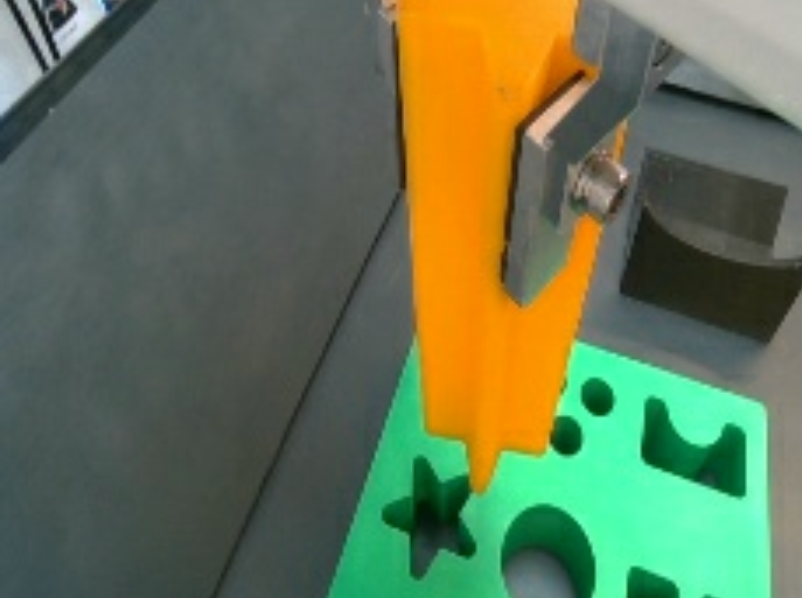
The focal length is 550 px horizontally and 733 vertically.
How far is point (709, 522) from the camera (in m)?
0.315
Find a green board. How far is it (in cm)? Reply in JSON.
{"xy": [649, 494], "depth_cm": 32.3}
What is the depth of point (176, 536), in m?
0.334
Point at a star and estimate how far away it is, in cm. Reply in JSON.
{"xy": [432, 519], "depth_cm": 36.5}
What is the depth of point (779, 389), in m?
0.412
